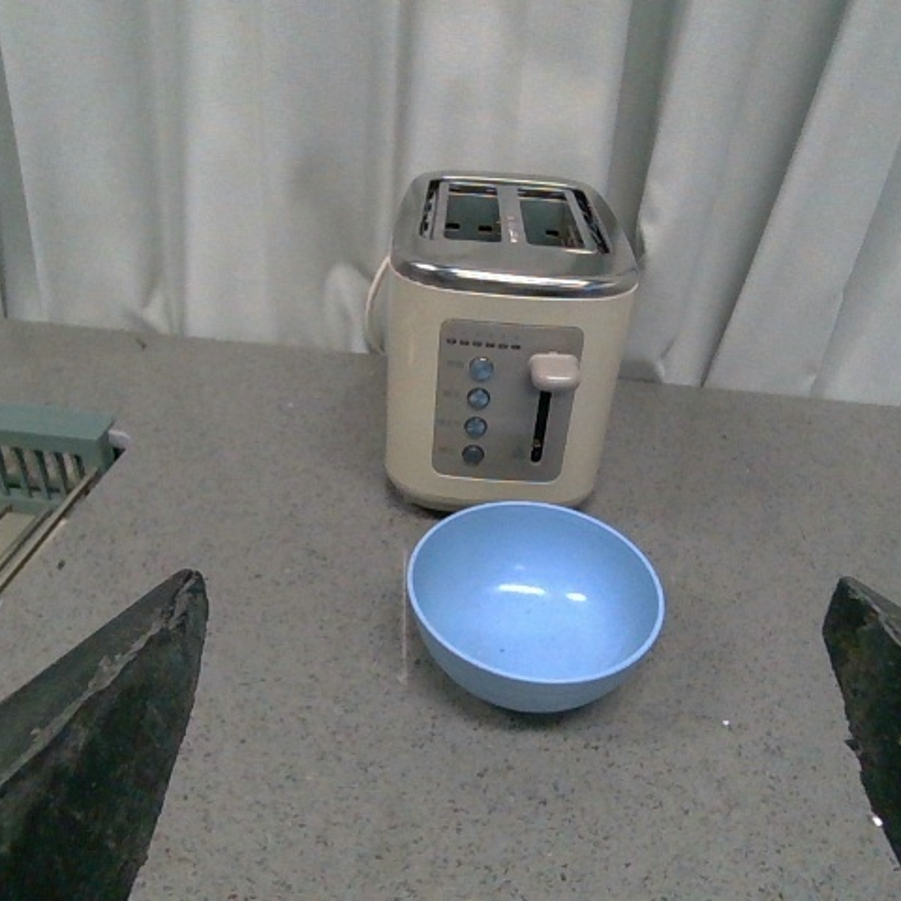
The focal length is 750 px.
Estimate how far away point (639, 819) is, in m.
0.343
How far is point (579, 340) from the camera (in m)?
0.440
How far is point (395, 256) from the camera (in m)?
0.440
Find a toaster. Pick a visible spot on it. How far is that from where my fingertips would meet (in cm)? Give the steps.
Where the fingertips would meet: pixel (516, 597), depth ≈ 10.2 cm
Toaster: pixel (519, 408), depth ≈ 46.3 cm
Forward = object depth − fingertip depth = 46.3 − 10.2 = 36.1 cm
Right of the fingertips ≈ 3.8 cm
Down from the fingertips ≈ -5.1 cm
Total distance = √(forward² + right² + down²) = √(36.1² + 3.8² + (-5.1)²) = 36.7 cm
